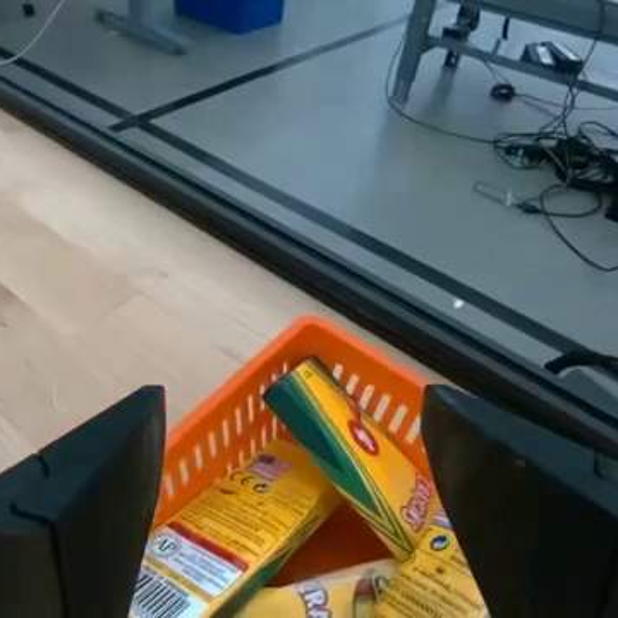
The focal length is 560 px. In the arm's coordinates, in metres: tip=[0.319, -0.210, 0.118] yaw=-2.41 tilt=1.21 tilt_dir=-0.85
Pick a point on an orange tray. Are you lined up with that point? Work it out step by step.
Orange tray: pixel (230, 426)
Where the gripper would land if lowered straight down: (264, 587)
Offset right in the picture ~ -0.011 m
Offset up in the picture ~ 0.050 m
Picture right, in the arm's axes = (cos(yaw), sin(yaw)) = (cos(-2.41), sin(-2.41)) = (-0.744, -0.668)
Picture up, in the arm's axes = (-sin(yaw), cos(yaw)) = (0.668, -0.744)
Move = offset right * picture right + offset up * picture up = -0.011 * (-0.744, -0.668) + 0.050 * (0.668, -0.744) = (0.042, -0.030) m
Target = tip + move = (0.319, -0.210) + (0.042, -0.030) = (0.361, -0.240) m
Distance to move = sqrt(0.042**2 + (-0.030)**2) = 0.052 m
Lined up (within 0.02 m)? 0.052 >= 0.02, so no
